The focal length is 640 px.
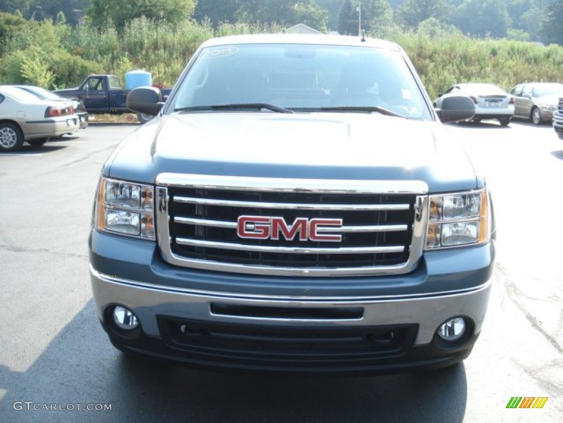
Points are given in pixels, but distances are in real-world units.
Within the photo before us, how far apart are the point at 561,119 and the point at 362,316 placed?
12.7 metres

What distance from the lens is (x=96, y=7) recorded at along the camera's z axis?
165 feet

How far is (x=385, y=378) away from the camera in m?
3.57

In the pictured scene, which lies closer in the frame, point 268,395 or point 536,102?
point 268,395

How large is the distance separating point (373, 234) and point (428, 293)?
0.36 m

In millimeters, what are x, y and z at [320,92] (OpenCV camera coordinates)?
(264, -812, 4387)

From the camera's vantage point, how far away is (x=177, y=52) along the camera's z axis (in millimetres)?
34812

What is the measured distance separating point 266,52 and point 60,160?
927cm

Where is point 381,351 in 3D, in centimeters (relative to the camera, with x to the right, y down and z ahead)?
(45, 63, 290)

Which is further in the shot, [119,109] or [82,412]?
[119,109]

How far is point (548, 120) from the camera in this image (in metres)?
22.1

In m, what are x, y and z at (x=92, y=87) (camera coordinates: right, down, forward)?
(-6.61, -4.34, 22.50)

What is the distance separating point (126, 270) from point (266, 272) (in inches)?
25.2

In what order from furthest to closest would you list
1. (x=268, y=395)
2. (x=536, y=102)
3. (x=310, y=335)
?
(x=536, y=102) > (x=268, y=395) > (x=310, y=335)

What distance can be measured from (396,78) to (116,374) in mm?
2697

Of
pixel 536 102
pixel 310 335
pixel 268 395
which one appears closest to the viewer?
pixel 310 335

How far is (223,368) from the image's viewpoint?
2912 mm

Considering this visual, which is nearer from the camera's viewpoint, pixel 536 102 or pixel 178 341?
pixel 178 341

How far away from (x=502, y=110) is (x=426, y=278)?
807 inches

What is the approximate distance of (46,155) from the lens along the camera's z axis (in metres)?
13.8

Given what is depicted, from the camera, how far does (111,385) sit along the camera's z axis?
342 centimetres

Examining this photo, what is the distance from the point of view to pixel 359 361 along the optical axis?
2.87 metres

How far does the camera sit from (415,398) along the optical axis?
3.33 m
